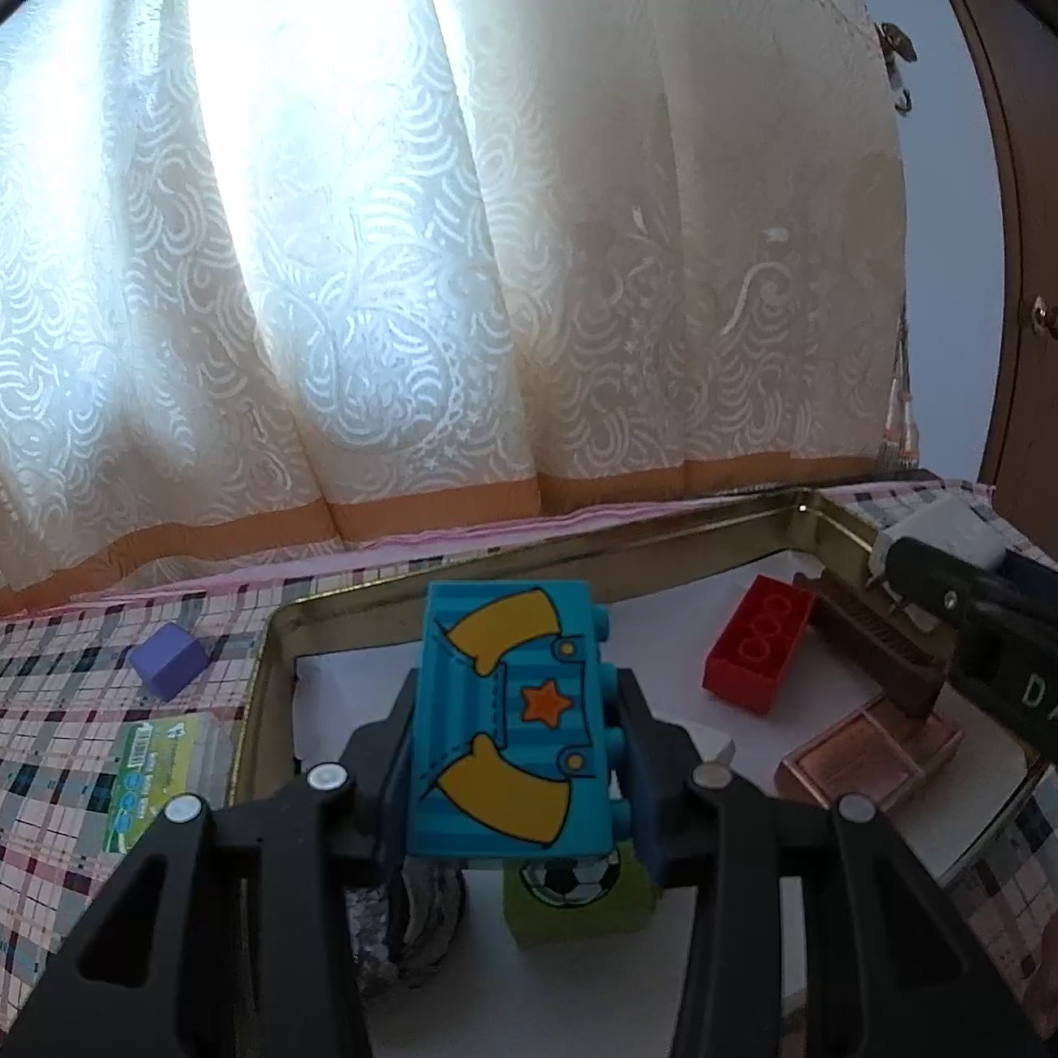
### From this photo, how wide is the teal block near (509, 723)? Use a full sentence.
To grasp the teal block near (509, 723), the gripper must open about 3.8 centimeters.

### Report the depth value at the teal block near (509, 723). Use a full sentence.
In this image, the depth of the teal block near (509, 723) is roughly 9.3 centimeters.

